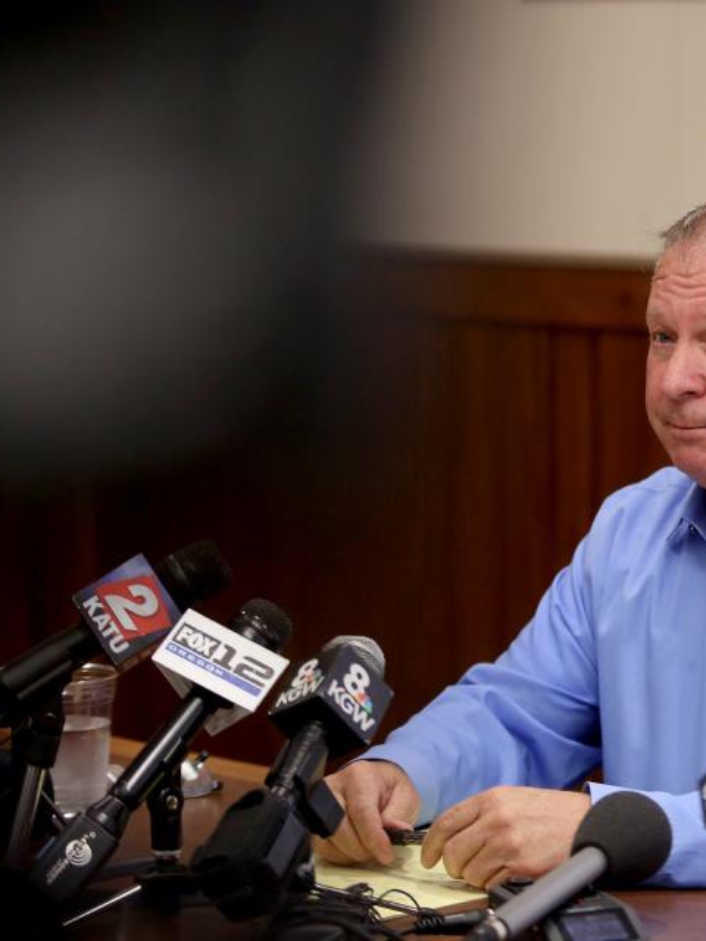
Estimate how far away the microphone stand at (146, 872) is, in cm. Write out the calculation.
Opposite edges: (183, 760), (66, 928)
True size parallel to the image plane ≈ 12.3 cm
Apparent size = √((183 − 66)² + (928 − 760)²) = 205 px
Focal length ≈ 5110 px
Distance = focal length × true size ÷ apparent size = 5110 × 12.3 ÷ 205 = 306.6 cm
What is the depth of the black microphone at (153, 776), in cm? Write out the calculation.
Opposite edges: (252, 600), (77, 897)
True size parallel to the image plane ≈ 19.8 cm
Apparent size = √((252 − 77)² + (897 − 600)²) = 345 px
Distance = focal length × true size ÷ apparent size = 5110 × 19.8 ÷ 345 = 293.3 cm
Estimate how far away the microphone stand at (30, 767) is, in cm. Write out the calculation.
Opposite edges: (59, 688), (14, 869)
True size parallel to the image plane ≈ 10.9 cm
Apparent size = √((59 − 14)² + (869 − 688)²) = 187 px
Distance = focal length × true size ÷ apparent size = 5110 × 10.9 ÷ 187 = 297.9 cm
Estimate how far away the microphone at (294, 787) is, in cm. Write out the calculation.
Opposite edges: (373, 641), (227, 918)
True size parallel to the image plane ≈ 17.5 cm
Apparent size = √((373 − 227)² + (918 − 641)²) = 313 px
Distance = focal length × true size ÷ apparent size = 5110 × 17.5 ÷ 313 = 285.7 cm
